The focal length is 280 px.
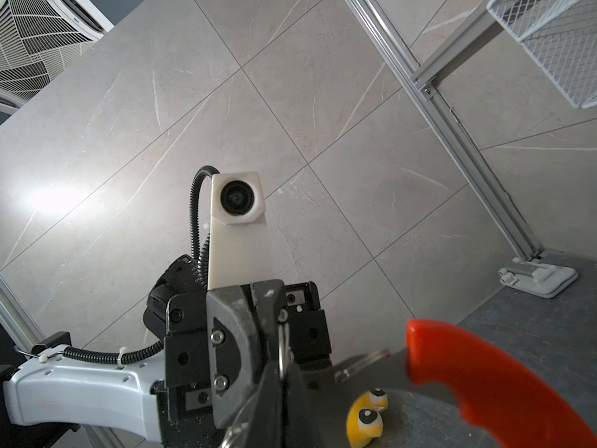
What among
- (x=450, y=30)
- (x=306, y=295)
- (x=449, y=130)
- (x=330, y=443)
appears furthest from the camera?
(x=449, y=130)

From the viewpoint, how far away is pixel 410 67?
60.9 cm

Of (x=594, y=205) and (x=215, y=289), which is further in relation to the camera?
(x=594, y=205)

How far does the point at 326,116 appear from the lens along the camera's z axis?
2.070ft

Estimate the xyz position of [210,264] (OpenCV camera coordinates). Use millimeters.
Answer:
(-55, 23, 172)

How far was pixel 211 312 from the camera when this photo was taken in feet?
0.50

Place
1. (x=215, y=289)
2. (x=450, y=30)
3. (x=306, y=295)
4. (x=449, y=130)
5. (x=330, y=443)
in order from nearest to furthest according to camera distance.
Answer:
(x=330, y=443) → (x=215, y=289) → (x=306, y=295) → (x=450, y=30) → (x=449, y=130)

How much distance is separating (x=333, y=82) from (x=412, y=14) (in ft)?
0.60

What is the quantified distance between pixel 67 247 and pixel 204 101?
44.9 centimetres

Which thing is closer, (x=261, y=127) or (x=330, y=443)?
(x=330, y=443)

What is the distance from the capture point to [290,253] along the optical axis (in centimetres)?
64.5

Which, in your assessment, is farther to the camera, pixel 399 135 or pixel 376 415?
pixel 399 135

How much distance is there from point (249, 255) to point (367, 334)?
1.849ft

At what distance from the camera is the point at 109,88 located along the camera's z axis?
606mm

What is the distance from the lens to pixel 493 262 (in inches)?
26.07

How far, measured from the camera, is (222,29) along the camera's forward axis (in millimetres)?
610

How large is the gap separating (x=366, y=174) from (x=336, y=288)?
0.26m

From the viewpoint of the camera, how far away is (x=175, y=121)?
0.62 m

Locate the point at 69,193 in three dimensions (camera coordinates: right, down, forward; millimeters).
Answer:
(-530, -66, 616)

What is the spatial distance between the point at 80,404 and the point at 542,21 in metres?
0.53

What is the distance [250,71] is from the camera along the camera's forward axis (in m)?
0.62

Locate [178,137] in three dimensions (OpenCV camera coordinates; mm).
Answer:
(-278, -185, 620)

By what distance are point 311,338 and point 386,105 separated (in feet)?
1.91
